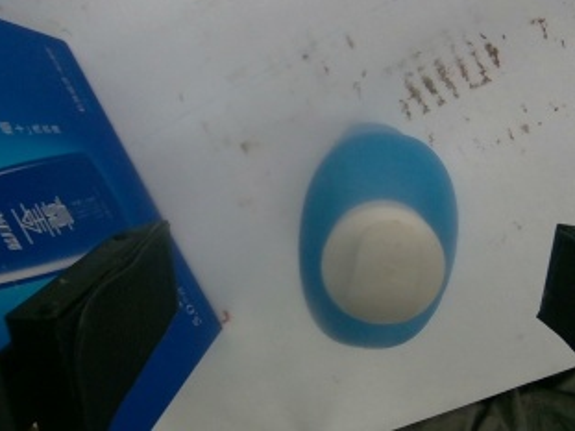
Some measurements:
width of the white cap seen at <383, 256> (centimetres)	3
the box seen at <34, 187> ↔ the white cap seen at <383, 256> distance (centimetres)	19
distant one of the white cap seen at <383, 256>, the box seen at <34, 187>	box
